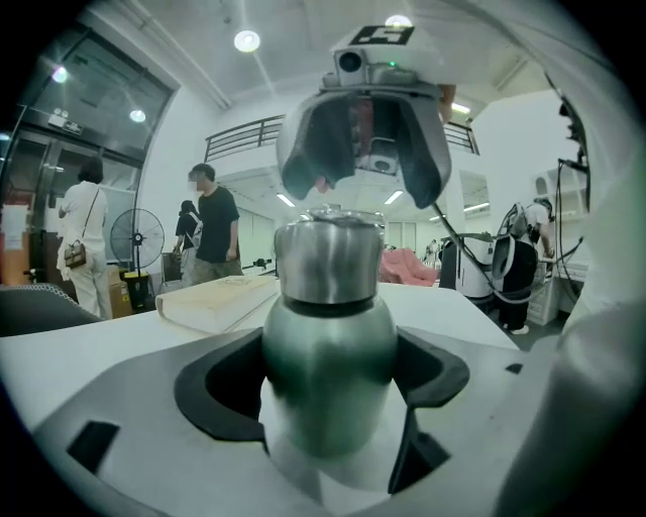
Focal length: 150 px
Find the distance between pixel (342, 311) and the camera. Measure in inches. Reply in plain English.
The depth of pixel (342, 311) is 2.7 in.
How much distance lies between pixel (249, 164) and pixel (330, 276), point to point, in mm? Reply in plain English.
The actual distance between pixel (249, 164) and pixel (330, 276) is close to 2916 mm.
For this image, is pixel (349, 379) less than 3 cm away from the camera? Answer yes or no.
no
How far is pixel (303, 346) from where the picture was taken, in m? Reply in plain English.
The z-distance from the camera to pixel (303, 346) is 0.065 m.
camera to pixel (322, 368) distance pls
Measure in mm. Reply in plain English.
Seen from the camera, pixel (322, 368) lies at a depth of 62 mm.
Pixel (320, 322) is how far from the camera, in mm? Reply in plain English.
Pixel (320, 322) has a depth from the camera of 67 mm.
